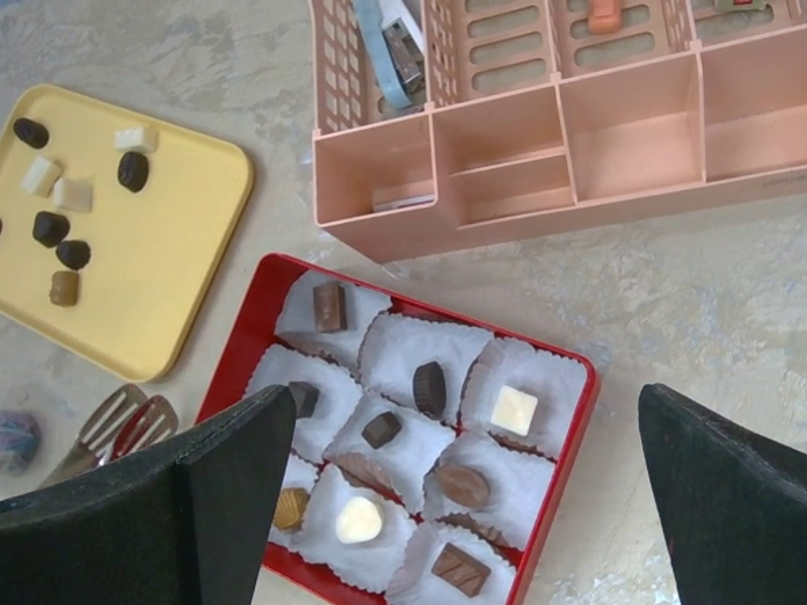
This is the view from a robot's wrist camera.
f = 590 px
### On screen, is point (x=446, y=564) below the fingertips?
Yes.

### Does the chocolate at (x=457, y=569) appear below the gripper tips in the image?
Yes.

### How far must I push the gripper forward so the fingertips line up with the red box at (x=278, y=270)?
Roughly 22.6cm ahead of the tips.

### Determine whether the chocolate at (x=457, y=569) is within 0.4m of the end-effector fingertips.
Yes

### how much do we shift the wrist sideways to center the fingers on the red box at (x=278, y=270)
Maybe 14.0cm left.

